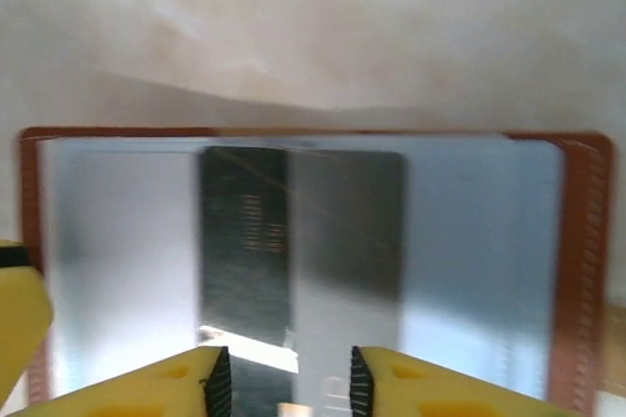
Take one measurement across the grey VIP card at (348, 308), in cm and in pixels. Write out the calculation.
Real size ≈ 2.8 cm
Endpoints: (291, 307), (399, 310)
Size in the image = √((399 - 291)² + (310 - 307)²) = 108 px
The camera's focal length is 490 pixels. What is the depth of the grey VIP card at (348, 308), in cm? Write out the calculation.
Distance from the camera = focal length × real size / size in the image = 490 × 2.8 / 108 = 12.7 cm
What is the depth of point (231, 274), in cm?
13.3
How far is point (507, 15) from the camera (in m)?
0.118
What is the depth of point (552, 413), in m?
0.065
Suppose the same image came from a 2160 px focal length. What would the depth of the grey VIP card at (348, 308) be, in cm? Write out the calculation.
Distance from the camera = focal length × real size / size in the image = 2160 × 2.8 / 108 = 56.0 cm
